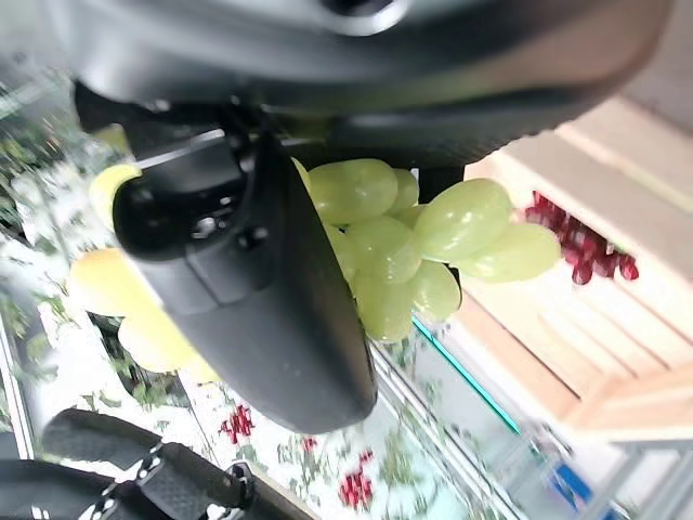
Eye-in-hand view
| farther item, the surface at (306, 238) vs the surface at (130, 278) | The surface at (130, 278) |
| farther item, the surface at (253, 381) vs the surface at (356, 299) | The surface at (356, 299) |
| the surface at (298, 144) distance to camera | 7.6 cm |
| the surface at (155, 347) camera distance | 9.2 cm |
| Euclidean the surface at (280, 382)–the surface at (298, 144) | 5.4 cm |
